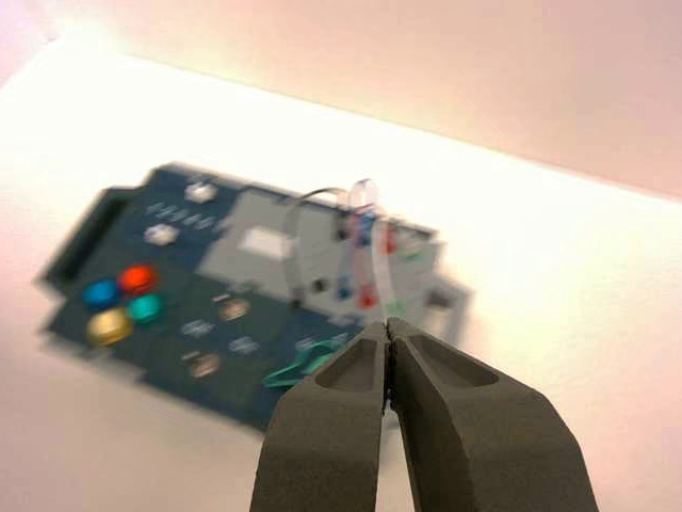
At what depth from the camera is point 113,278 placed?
0.434 meters

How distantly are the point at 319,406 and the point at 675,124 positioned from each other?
0.526m

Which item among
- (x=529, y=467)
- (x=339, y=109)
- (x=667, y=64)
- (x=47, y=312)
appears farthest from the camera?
(x=339, y=109)

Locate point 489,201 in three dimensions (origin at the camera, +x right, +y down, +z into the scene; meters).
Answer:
(0.177, -0.066, 0.532)

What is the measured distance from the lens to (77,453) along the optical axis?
44.0 centimetres

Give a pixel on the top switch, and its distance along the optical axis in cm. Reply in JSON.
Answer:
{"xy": [232, 310], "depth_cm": 40.8}

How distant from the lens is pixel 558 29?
41.9 cm

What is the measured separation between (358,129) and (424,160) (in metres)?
0.102

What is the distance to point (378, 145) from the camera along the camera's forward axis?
58.9cm

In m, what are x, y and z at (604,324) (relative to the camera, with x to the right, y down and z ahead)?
(0.268, 0.070, 0.448)

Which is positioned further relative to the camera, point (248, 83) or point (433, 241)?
point (248, 83)

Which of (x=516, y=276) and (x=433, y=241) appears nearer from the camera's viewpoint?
(x=433, y=241)

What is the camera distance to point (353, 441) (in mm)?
72

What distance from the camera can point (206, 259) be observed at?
436mm

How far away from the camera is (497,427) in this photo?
0.239 feet

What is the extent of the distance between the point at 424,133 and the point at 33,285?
20.05 inches

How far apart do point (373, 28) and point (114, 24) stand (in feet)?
1.366

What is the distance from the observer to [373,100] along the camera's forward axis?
588 millimetres
